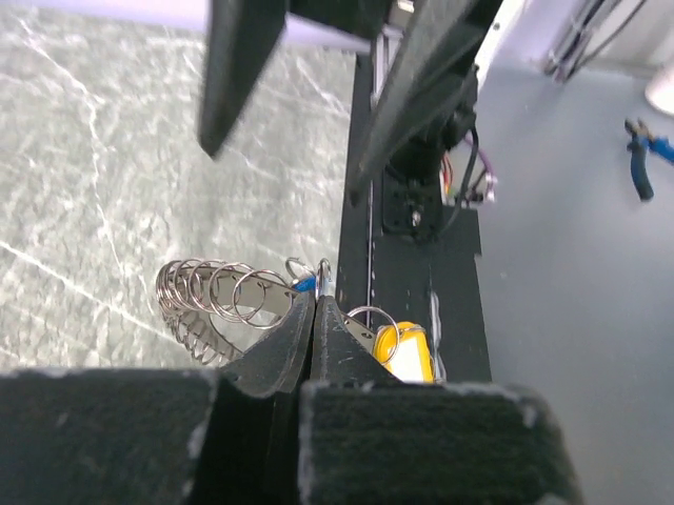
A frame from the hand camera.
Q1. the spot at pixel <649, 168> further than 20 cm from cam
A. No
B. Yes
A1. B

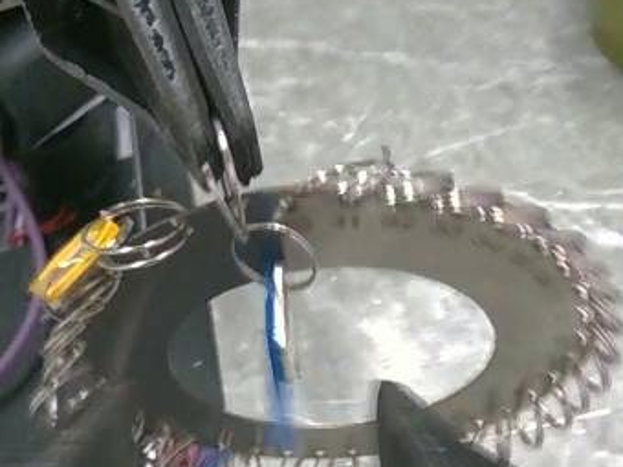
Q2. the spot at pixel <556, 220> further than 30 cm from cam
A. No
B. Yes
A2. B

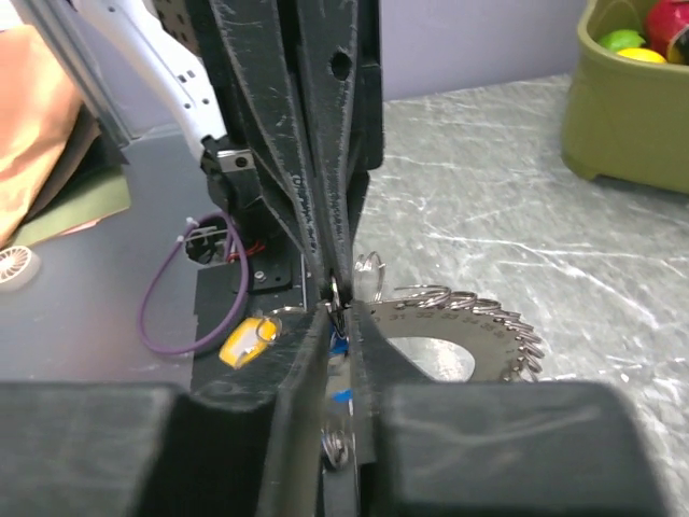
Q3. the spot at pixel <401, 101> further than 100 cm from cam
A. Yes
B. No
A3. B

